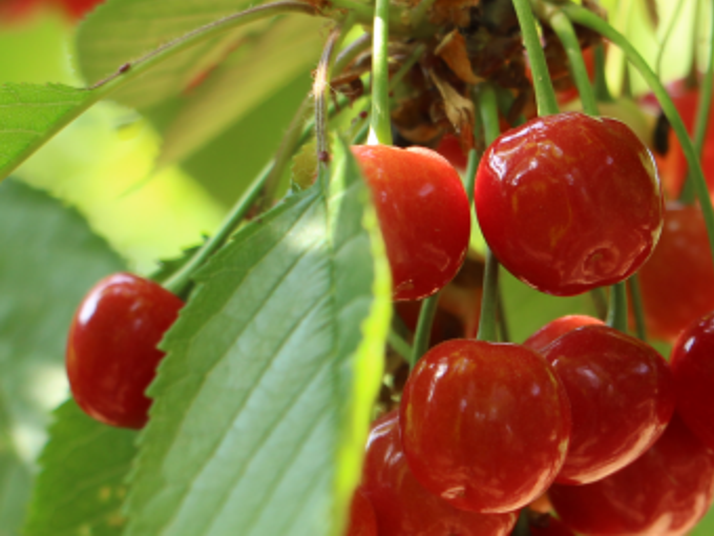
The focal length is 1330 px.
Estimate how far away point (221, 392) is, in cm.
13.6
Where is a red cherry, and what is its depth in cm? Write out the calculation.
Location: (570, 202)
Opposite edges: (477, 175), (660, 230)
Apparent span = √((660 − 477)² + (230 − 175)²) = 191 px
Actual span ≈ 2.1 cm
Distance = focal length × actual span ÷ apparent span = 1330 × 2.1 ÷ 191 = 14.6 cm
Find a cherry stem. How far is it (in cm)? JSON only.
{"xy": [679, 133], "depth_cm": 17.2}
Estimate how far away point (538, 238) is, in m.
0.14
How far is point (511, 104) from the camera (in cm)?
18.6
